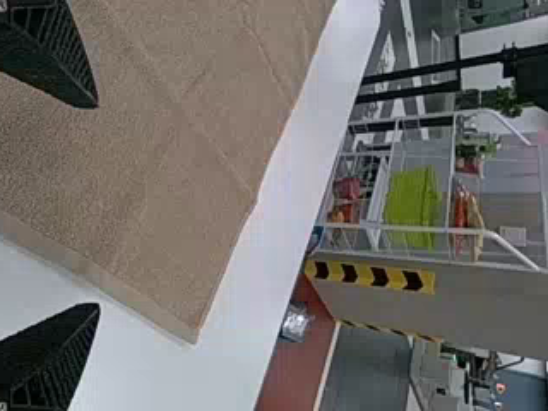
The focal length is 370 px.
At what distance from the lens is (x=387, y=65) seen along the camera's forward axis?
4.660 metres

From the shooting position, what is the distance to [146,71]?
0.351 metres

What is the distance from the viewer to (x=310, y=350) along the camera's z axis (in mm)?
2654

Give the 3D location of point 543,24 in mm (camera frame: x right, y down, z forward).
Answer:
(6258, -4216, 9034)

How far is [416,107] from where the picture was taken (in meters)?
5.575

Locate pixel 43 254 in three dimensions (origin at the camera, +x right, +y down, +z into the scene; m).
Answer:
(-0.174, 0.037, 0.268)

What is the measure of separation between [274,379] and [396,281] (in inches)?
36.42

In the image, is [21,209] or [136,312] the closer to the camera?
[21,209]

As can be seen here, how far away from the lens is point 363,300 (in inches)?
101.85

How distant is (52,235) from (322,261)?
2295 millimetres

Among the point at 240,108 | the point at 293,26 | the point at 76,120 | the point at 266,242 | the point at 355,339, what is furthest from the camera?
the point at 355,339

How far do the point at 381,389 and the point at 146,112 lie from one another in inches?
188.32

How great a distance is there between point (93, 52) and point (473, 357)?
10.230 metres

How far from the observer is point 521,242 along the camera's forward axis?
2.093 meters

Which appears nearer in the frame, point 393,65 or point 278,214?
point 278,214

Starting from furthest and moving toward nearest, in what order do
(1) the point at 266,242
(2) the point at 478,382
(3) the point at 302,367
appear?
1. (2) the point at 478,382
2. (3) the point at 302,367
3. (1) the point at 266,242

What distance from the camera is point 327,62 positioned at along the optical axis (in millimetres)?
745

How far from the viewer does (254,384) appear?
0.523 meters

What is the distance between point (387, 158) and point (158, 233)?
224.6 centimetres

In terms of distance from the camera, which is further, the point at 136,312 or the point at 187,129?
the point at 187,129

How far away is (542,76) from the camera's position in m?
1.911

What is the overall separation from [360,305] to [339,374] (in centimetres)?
94.5

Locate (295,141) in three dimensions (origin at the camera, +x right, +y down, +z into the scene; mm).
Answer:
(34, -108, 626)
